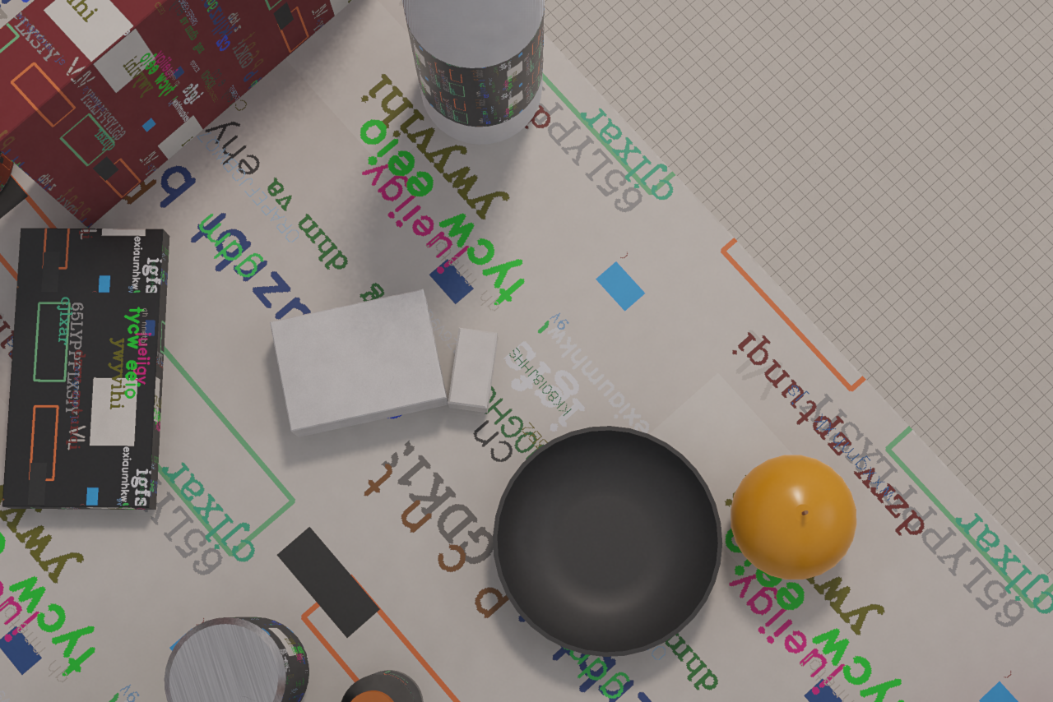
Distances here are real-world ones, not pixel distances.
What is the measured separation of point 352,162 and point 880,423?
416mm

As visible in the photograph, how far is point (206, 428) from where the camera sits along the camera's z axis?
41.74 inches

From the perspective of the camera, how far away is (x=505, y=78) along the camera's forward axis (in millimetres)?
973

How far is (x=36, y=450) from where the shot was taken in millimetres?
1037

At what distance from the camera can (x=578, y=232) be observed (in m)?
1.084

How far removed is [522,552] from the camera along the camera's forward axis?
103.3 cm

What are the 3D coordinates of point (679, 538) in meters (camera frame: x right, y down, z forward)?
(0.104, 0.128, 1.039)

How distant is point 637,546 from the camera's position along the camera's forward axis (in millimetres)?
1042

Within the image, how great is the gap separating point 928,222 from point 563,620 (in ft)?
3.357

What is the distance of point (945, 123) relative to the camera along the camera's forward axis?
1.889 metres

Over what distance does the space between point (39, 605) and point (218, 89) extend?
37.6 cm

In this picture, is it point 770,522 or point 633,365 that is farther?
point 633,365

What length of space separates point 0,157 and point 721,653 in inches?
23.81

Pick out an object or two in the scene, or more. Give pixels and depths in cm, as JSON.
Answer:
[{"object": "bowl", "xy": [607, 541], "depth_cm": 104.3}]

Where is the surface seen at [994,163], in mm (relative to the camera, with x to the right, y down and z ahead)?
(577, -231, 1880)

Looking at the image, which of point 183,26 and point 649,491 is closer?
point 183,26

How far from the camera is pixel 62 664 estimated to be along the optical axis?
1.033 m

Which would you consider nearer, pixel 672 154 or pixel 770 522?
pixel 770 522
